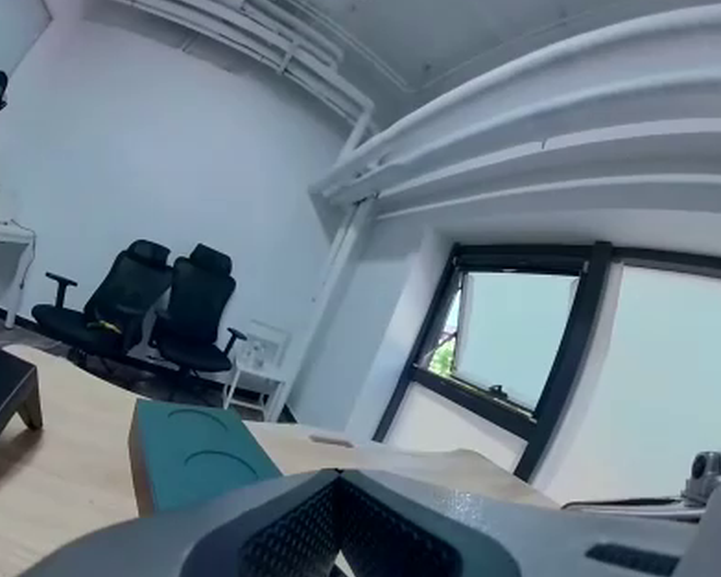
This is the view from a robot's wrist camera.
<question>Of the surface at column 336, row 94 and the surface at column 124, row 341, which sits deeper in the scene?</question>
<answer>the surface at column 336, row 94</answer>
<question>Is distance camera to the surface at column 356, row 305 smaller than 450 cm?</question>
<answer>yes</answer>
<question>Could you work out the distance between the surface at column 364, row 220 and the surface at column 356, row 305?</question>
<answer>~68 cm</answer>
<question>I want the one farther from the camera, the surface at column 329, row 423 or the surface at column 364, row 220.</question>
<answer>the surface at column 364, row 220</answer>
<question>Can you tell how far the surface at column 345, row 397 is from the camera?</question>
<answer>~172 cm</answer>
